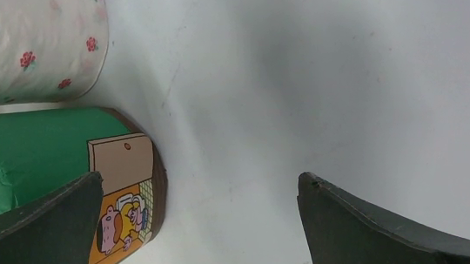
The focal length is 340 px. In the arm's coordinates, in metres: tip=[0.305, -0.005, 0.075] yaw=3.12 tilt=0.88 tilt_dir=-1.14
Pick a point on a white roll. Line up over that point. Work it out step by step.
White roll: pixel (15, 30)
Where the gripper would land: (246, 156)
Gap right in the image ≈ -0.096 m
Gap up in the image ≈ 0.069 m
Image right, in the arm's axes = (cos(yaw), sin(yaw)) = (cos(3.12), sin(3.12)) = (-1.000, 0.022)
Image up, in the arm's axes = (-sin(yaw), cos(yaw)) = (-0.022, -1.000)
Move = gap right * image right + gap up * image up = -0.096 * (-1.000, 0.022) + 0.069 * (-0.022, -1.000) = (0.094, -0.071) m
Goal = tip + move = (0.305, -0.005) + (0.094, -0.071) = (0.399, -0.076) m
Length of the move = sqrt(0.094^2 + (-0.071)^2) = 0.118 m
Lined up to begin with (within 0.02 m)? 0.118 >= 0.02, so no
